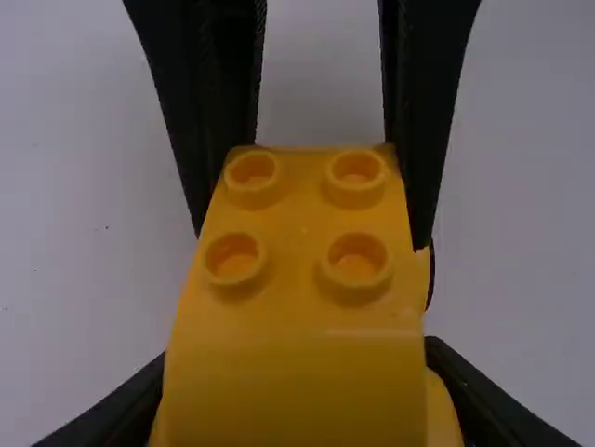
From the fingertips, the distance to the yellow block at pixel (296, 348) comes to 5.0 cm.
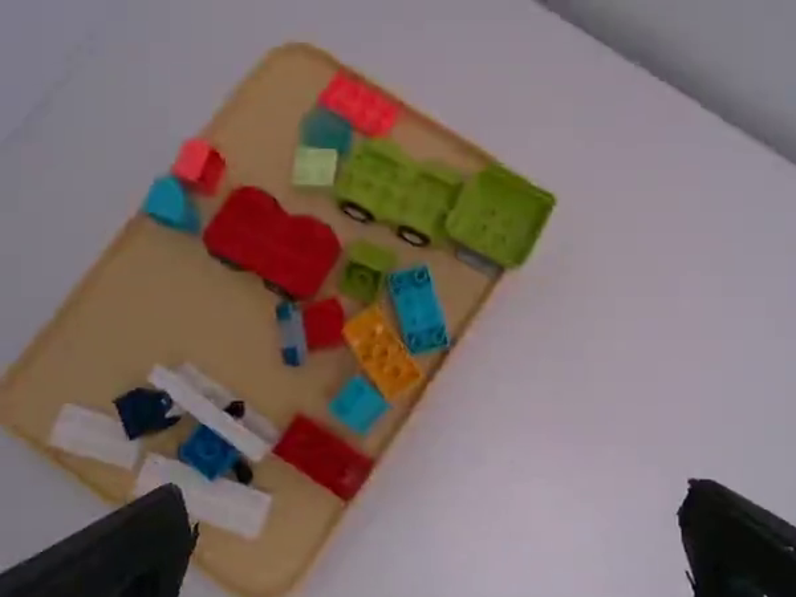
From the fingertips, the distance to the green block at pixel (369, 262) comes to 30.3 cm.
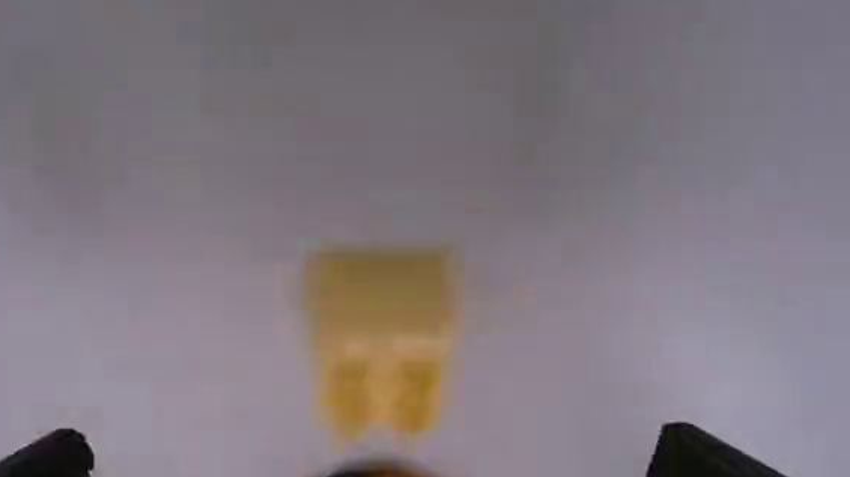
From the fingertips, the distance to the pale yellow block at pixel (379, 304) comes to 5.3 cm.
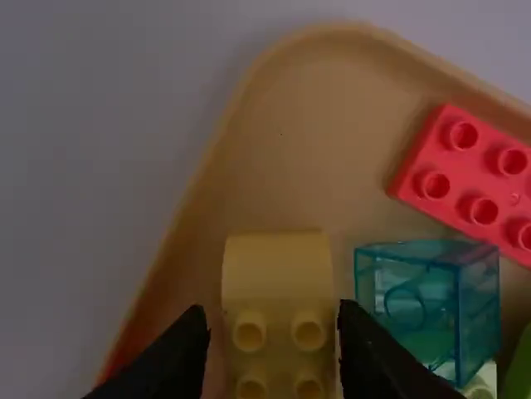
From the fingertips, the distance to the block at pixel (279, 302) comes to 1.8 cm.
